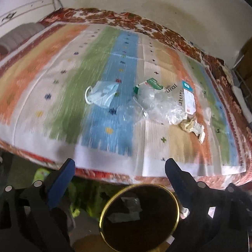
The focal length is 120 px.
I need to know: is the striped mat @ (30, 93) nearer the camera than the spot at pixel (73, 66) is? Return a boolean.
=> true
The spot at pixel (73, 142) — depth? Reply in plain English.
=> The z-distance from the camera to the spot at pixel (73, 142) is 0.243 m.
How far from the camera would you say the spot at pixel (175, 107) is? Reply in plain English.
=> The spot at pixel (175, 107) sits 0.292 m from the camera.
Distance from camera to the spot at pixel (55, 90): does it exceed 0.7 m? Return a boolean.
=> false
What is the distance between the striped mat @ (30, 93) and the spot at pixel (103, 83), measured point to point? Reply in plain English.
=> The vector from the striped mat @ (30, 93) to the spot at pixel (103, 83) has a length of 0.225 m.
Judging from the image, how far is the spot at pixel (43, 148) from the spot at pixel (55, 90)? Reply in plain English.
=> As the crow flies, the spot at pixel (43, 148) to the spot at pixel (55, 90) is 0.167 m.
